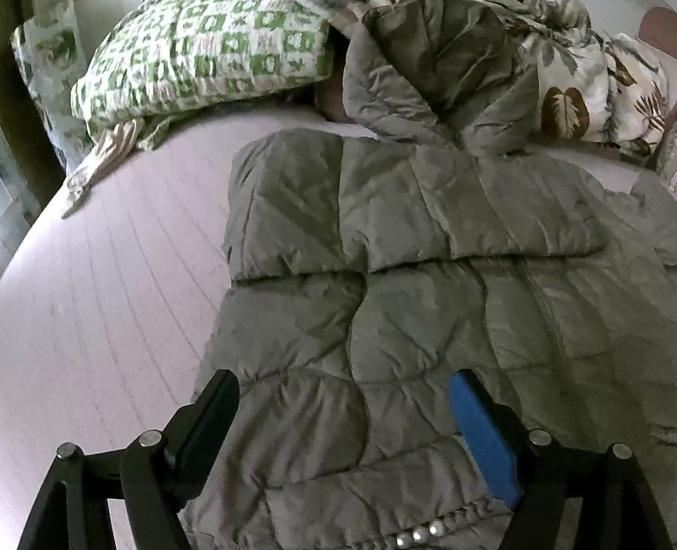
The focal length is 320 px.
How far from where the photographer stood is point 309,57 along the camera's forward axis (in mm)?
383

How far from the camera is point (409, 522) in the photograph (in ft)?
0.41

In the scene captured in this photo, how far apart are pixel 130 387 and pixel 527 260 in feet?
1.16

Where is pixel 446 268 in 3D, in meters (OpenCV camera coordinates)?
(0.083, -0.005, 0.235)

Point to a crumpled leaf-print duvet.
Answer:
[597, 82]

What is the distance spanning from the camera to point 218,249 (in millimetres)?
298

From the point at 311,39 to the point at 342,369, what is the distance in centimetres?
43.6

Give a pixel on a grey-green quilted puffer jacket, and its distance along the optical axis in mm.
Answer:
(447,264), 238 mm

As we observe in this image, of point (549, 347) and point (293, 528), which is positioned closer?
point (293, 528)

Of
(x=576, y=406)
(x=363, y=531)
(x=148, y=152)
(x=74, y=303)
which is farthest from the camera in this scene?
(x=148, y=152)

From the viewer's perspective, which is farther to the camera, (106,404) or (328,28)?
(328,28)

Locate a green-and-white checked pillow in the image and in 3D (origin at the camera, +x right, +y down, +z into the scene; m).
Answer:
(198, 56), at (-0.215, -0.339, 0.371)

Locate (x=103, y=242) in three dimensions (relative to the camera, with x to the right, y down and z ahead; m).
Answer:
(-0.295, -0.044, 0.319)

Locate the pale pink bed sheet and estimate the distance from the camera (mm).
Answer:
[99, 305], 256 mm

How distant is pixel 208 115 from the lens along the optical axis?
1.670ft

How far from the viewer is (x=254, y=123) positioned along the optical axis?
48.3cm

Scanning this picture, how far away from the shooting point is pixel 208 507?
126 mm

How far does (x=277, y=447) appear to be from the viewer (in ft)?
0.50

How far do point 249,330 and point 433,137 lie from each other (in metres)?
0.32

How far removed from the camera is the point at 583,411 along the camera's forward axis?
154mm

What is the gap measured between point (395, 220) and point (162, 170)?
371mm
